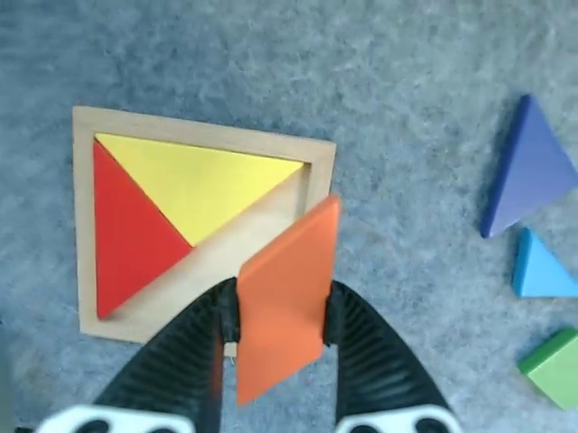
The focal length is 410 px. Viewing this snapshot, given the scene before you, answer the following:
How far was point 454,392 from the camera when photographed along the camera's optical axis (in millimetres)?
231

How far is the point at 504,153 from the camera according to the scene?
18.7 cm

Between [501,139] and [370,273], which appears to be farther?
[370,273]

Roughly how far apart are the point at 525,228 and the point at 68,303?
241 millimetres

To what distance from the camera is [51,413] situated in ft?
0.821

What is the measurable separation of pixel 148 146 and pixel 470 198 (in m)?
0.153

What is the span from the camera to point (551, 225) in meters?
0.198

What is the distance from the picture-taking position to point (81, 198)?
0.645ft

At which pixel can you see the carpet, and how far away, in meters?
(416,73), 0.180 meters

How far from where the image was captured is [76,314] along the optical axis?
0.227 meters

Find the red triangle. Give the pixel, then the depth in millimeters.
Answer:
(131,234), 199 millimeters

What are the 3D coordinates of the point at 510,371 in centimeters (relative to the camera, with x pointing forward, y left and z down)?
(22.5, -11.6, 8.5)

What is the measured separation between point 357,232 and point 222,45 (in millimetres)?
107

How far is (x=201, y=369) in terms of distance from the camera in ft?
0.289

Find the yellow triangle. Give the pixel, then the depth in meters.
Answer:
[200, 181], 0.190 meters

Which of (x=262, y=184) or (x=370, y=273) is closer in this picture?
(x=262, y=184)

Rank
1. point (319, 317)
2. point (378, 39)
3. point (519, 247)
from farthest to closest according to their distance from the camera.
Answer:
point (519, 247), point (378, 39), point (319, 317)

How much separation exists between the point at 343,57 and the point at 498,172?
0.090m

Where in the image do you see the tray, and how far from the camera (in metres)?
(203,135), 0.186 metres

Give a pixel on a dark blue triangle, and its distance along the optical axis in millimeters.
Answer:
(532, 171), 181 millimeters

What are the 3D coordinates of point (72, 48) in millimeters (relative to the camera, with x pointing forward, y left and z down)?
(184, 103, -76)

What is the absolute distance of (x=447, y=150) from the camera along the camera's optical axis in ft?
0.621
